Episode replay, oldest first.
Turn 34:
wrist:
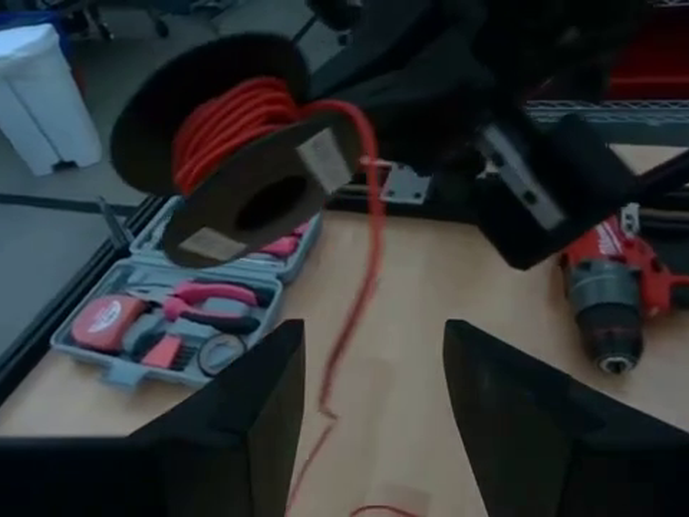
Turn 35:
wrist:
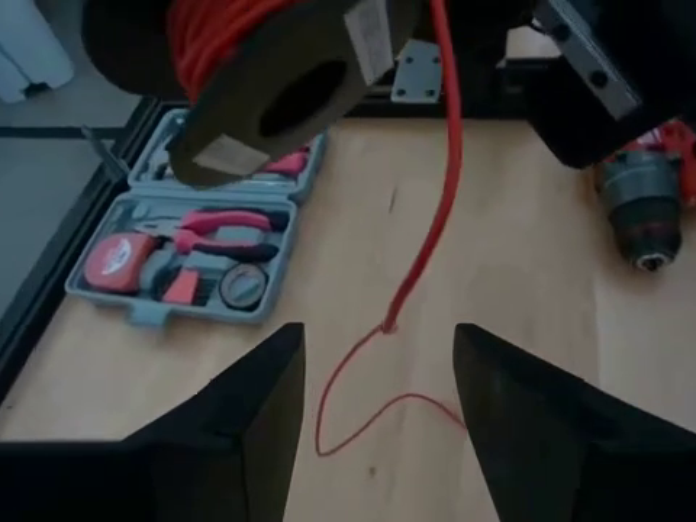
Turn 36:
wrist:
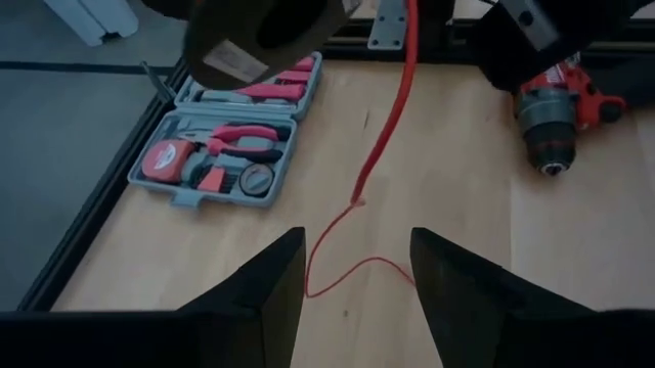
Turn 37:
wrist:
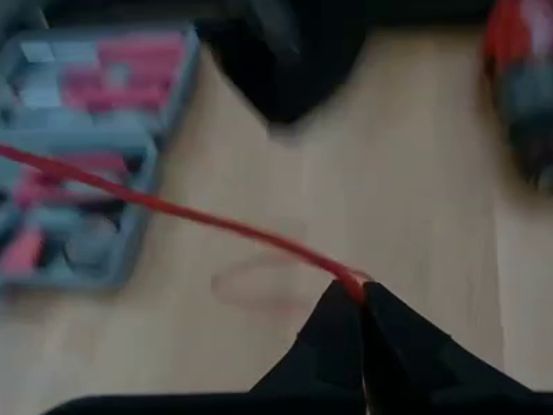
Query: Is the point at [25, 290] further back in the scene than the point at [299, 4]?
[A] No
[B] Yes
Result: [B] Yes
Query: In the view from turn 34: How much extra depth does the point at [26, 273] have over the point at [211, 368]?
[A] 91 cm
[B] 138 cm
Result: [B] 138 cm
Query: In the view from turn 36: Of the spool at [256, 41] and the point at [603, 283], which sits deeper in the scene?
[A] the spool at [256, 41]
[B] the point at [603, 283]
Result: [B] the point at [603, 283]
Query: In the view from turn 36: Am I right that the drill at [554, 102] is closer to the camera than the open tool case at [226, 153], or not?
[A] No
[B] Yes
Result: [B] Yes
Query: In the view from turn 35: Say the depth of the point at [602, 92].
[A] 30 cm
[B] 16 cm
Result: [B] 16 cm
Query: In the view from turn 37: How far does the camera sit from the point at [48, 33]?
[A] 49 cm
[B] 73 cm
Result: [A] 49 cm
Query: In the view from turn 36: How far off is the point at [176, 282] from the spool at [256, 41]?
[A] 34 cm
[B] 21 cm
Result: [A] 34 cm
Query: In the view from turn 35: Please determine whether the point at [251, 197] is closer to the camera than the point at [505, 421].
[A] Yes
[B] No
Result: [B] No
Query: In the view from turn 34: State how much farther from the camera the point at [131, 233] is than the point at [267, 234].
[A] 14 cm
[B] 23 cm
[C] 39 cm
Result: [C] 39 cm
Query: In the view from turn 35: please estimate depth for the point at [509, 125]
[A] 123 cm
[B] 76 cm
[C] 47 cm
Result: [C] 47 cm
